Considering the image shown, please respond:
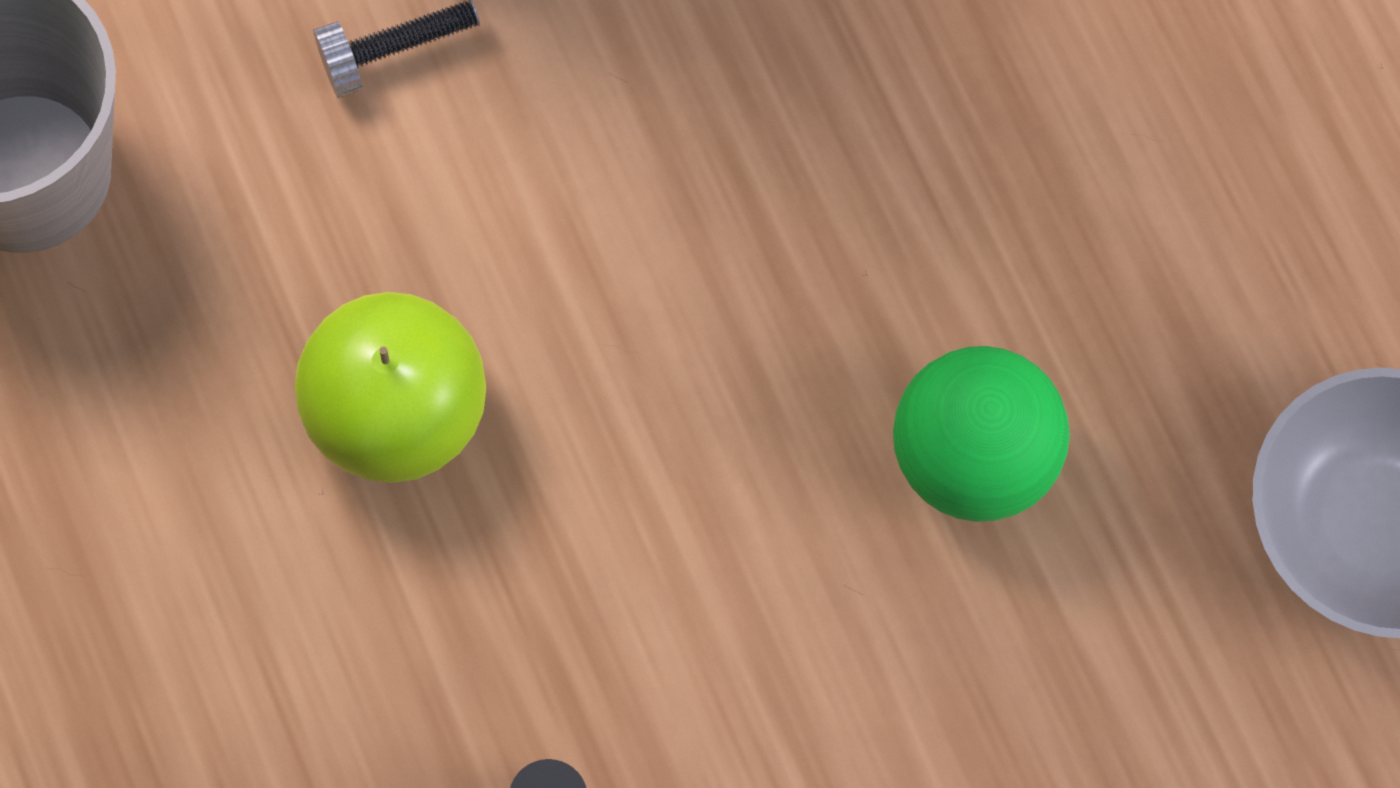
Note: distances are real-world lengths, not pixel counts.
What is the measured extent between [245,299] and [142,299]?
0.110 feet

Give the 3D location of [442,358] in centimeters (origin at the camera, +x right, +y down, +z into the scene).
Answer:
(-7.9, -1.1, 99.5)

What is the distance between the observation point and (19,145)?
1061 mm

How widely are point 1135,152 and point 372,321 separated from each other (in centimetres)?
26.6

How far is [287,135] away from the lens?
107.0cm

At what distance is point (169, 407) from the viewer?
104.0cm

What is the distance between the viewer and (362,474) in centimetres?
100.7

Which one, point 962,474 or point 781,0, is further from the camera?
point 781,0

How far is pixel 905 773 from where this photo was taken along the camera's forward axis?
3.321 feet

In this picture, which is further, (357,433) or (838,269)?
(838,269)

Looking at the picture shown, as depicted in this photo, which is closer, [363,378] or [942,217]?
[363,378]

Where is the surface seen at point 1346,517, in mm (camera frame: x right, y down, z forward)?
(208, 40, 1038)

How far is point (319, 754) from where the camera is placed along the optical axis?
3.307 ft

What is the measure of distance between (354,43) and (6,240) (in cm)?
13.1

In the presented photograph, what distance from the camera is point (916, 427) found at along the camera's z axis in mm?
1000

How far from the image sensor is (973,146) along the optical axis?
3.532ft

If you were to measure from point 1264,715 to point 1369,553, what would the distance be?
0.063 metres
